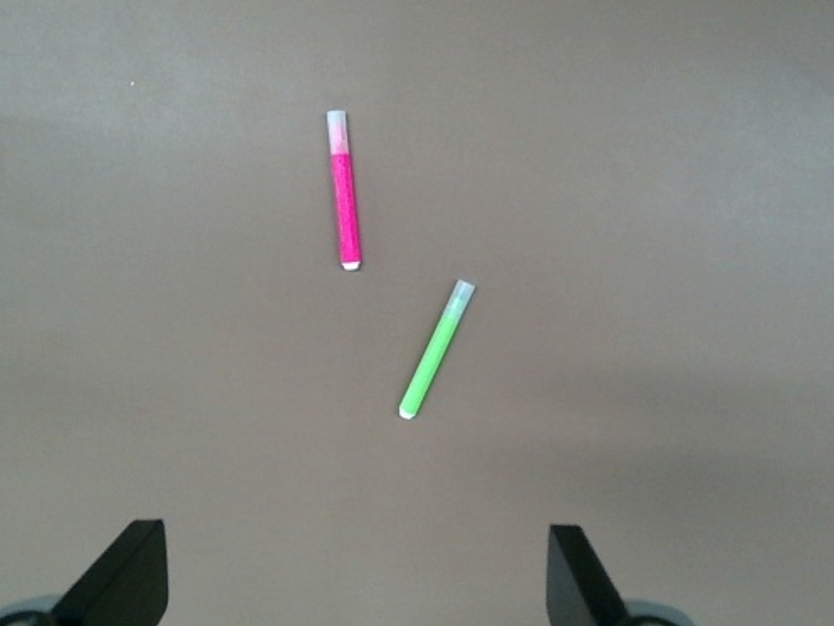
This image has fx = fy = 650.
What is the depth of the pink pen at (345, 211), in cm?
53.6
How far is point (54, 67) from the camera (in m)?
0.540
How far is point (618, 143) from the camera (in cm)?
54.5
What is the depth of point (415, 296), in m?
0.568
